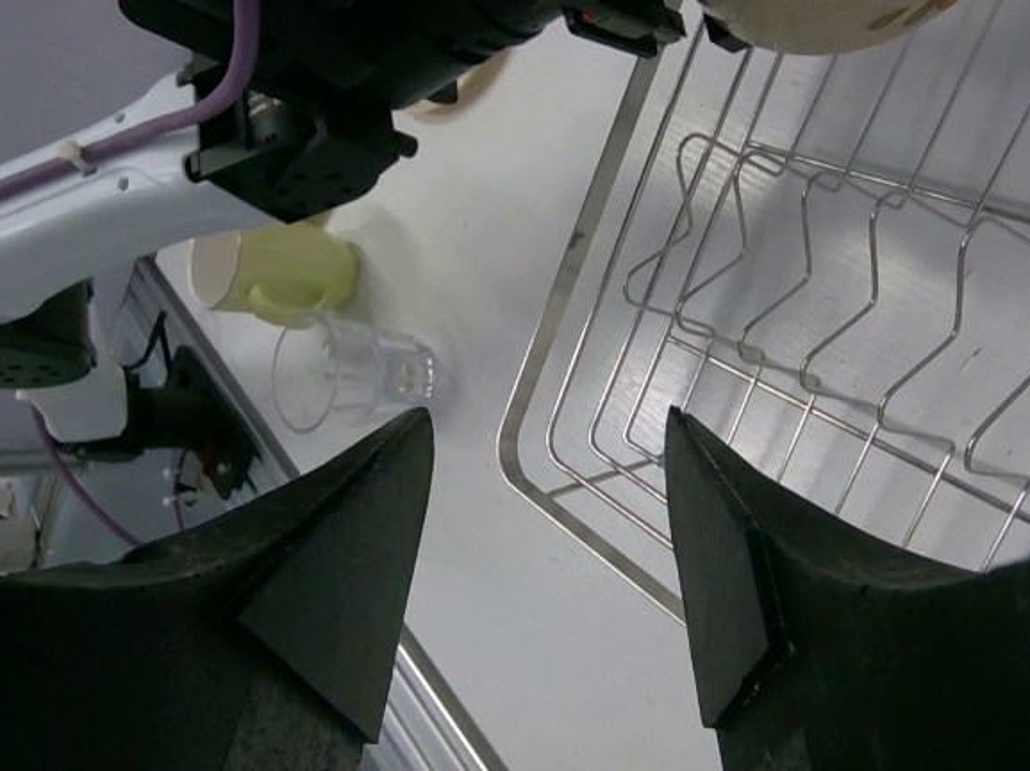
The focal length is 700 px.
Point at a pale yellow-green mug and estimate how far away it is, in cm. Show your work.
Position in the image: (281, 272)
Edge pixels: (190, 274), (356, 274)
Size in the image = 356 − 190 = 166 px
Actual size ≈ 12.6 cm
Distance = focal length × actual size / size in the image = 700 × 12.6 / 166 = 53.1 cm
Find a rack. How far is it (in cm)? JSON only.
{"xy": [855, 257], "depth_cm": 34.2}
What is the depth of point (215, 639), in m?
0.062
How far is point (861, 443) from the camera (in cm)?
33.4
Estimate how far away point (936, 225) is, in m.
0.321
